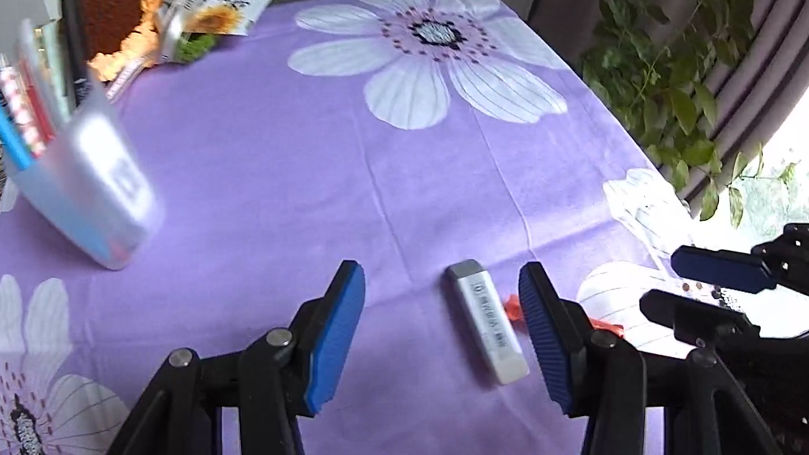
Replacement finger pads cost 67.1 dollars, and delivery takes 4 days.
<question>Give your best guess for how wide the white eraser-like stick at pixel (486, 318) is. Use centimeters.</question>
<answer>A gripper closing on the white eraser-like stick at pixel (486, 318) needs an opening of about 1.7 cm.</answer>
<question>Is the white eraser-like stick at pixel (486, 318) or is the purple flowered tablecloth at pixel (386, 161) the farther one from the camera?</question>
<answer>In this photo, of the white eraser-like stick at pixel (486, 318) and the purple flowered tablecloth at pixel (386, 161), the more distant one is the purple flowered tablecloth.</answer>
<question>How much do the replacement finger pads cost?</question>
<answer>The replacement finger pads cost 67.1 dollars.</answer>
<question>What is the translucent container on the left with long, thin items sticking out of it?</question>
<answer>It looks like a cup holding pens and pencils.</answer>
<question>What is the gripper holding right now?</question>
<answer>Nothing; its fingers are open.</answer>
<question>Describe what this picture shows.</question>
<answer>A robot gripper with blue-padded fingers is open over a purple tablecloth with big white flowers, with a small white and grey bar, a red object, a holder of pens and a leafy plant also in view.</answer>
